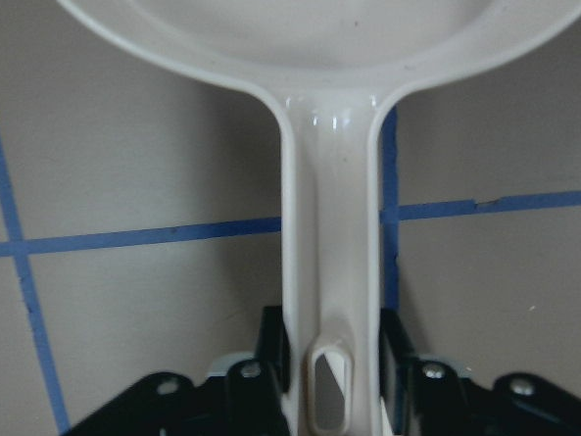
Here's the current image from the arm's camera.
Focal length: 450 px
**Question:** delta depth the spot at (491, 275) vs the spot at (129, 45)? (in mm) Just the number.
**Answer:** 134

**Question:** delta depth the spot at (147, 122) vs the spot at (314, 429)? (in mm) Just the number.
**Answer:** 117

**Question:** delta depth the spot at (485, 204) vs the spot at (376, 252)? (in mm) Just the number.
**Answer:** 135

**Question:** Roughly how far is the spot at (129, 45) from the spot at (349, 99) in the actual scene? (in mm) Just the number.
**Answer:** 79

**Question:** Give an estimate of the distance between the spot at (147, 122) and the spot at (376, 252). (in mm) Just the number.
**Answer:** 177

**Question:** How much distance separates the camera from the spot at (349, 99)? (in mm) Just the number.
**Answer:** 162

